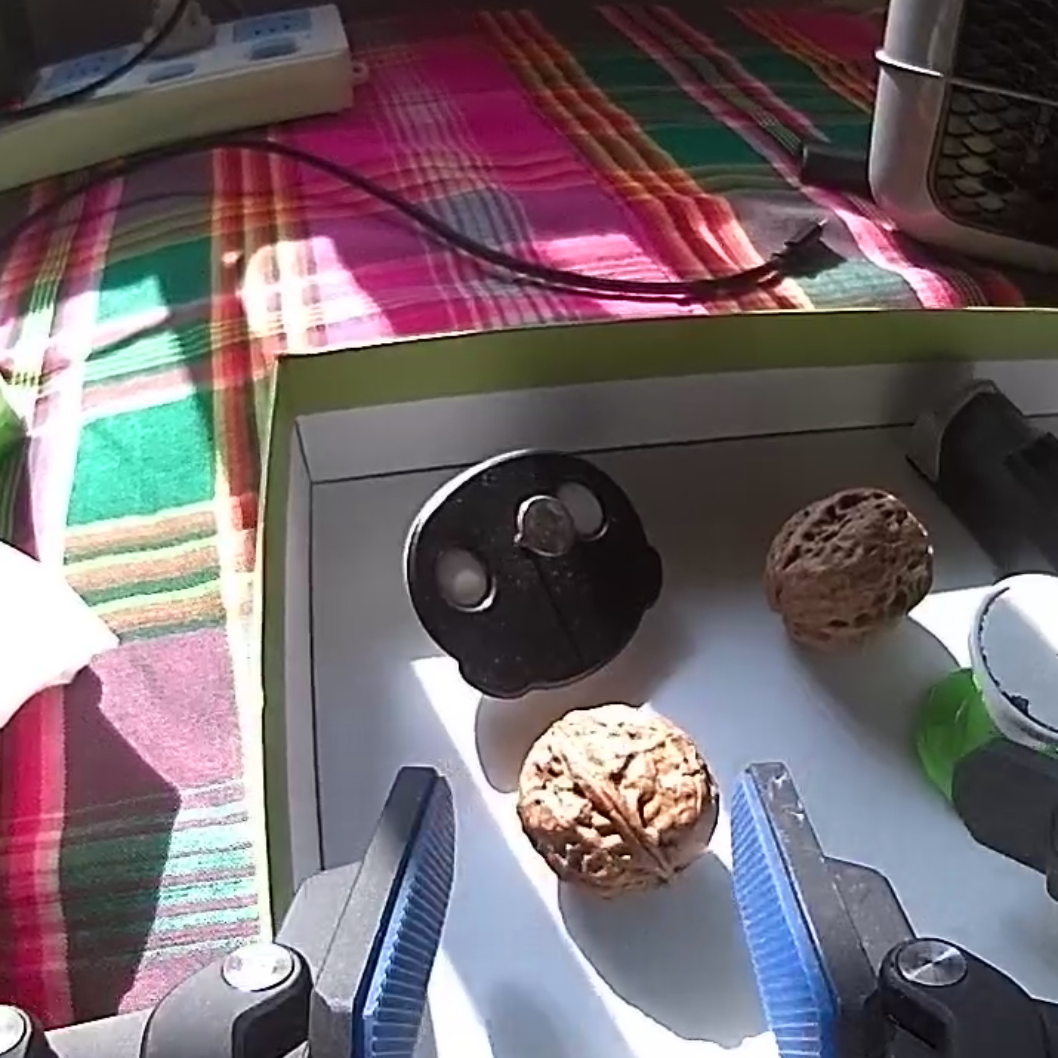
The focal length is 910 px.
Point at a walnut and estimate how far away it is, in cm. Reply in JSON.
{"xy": [616, 799], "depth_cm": 12.3}
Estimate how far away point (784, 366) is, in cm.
18.9
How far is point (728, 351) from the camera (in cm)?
18.4
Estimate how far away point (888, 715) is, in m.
0.161
